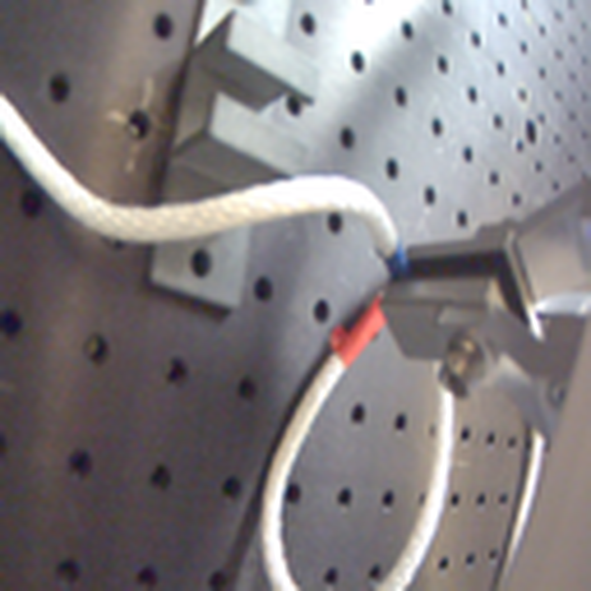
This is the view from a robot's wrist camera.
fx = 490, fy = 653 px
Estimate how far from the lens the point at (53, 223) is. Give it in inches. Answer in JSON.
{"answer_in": 4.6}
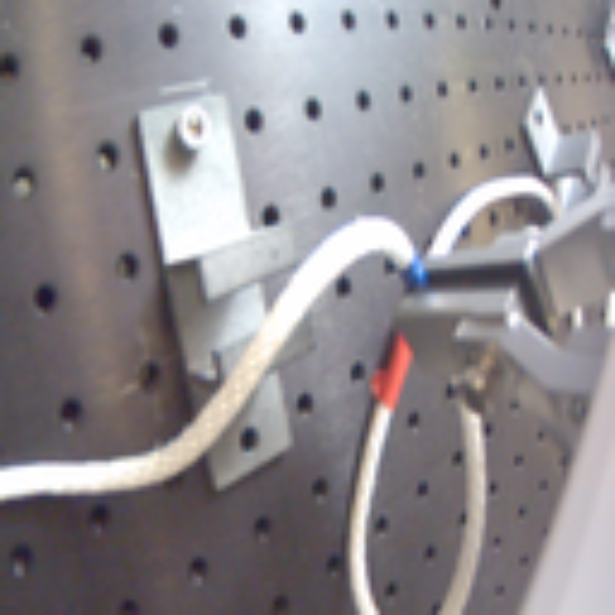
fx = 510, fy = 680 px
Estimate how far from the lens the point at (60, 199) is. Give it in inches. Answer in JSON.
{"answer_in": 4.9}
